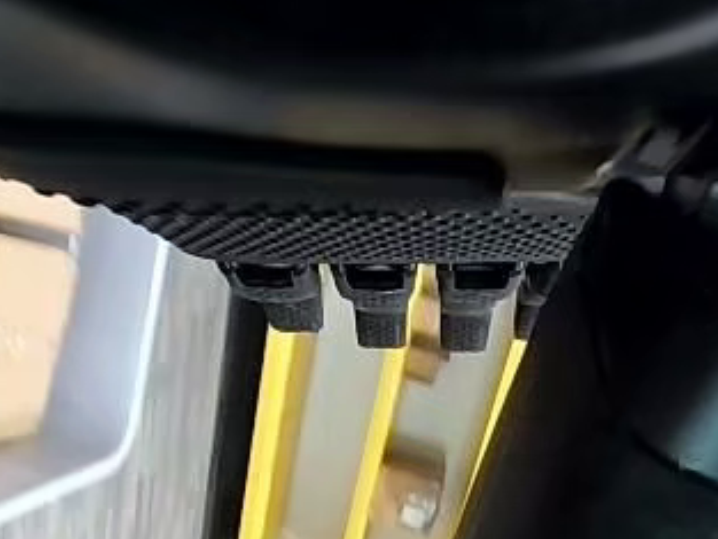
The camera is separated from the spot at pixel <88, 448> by 71.9 cm.
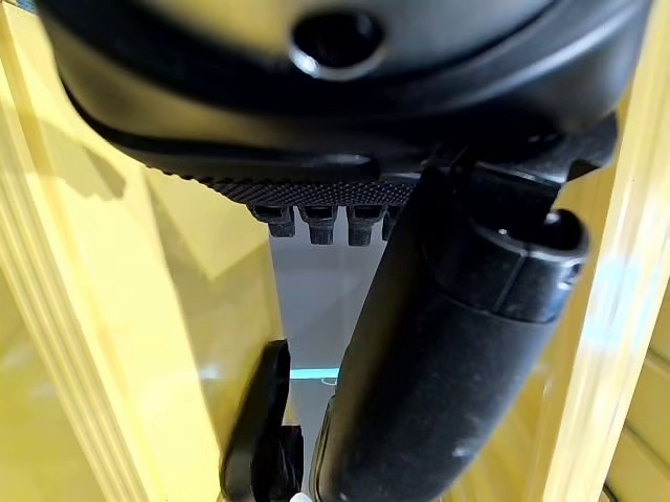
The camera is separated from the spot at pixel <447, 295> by 5.6 cm.
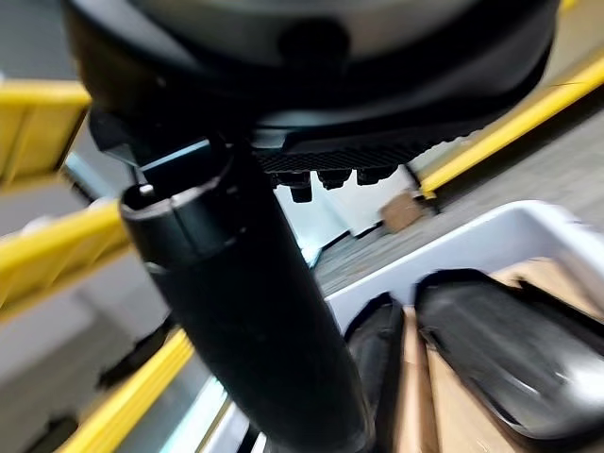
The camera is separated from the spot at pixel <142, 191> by 6.3 cm.
